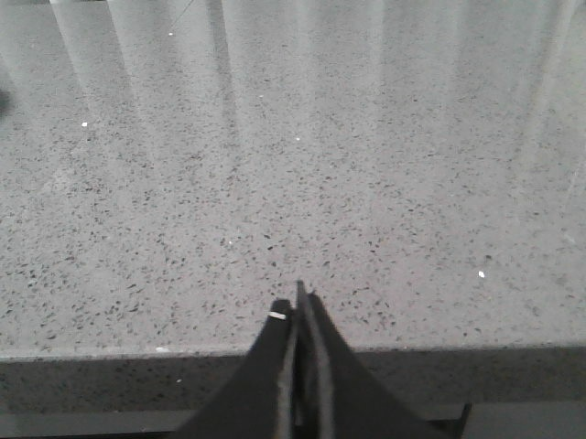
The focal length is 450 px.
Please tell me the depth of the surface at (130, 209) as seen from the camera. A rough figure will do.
Roughly 9in.
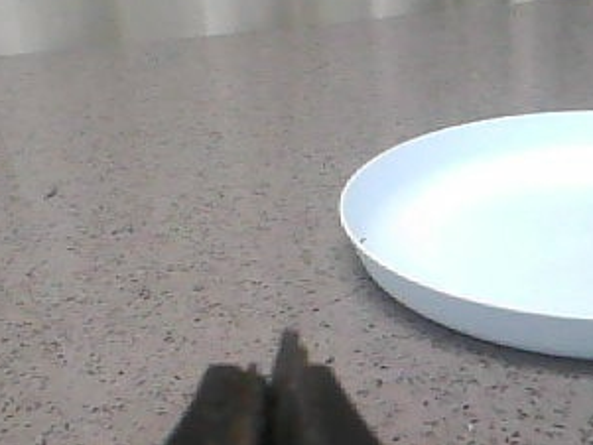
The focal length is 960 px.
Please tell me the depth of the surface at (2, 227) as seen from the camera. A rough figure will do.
Roughly 17in.
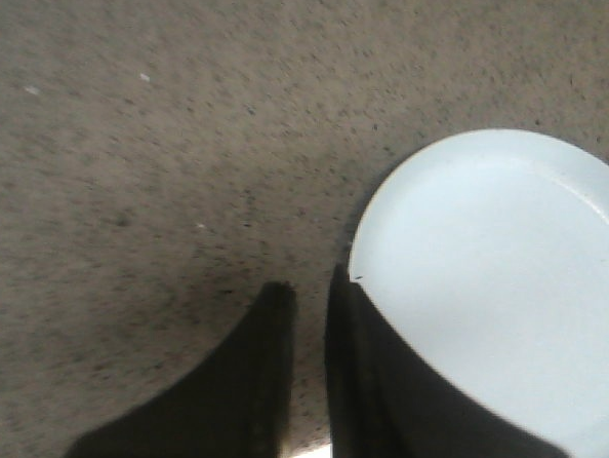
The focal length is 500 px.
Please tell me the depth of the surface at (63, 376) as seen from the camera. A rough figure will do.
Roughly 9in.
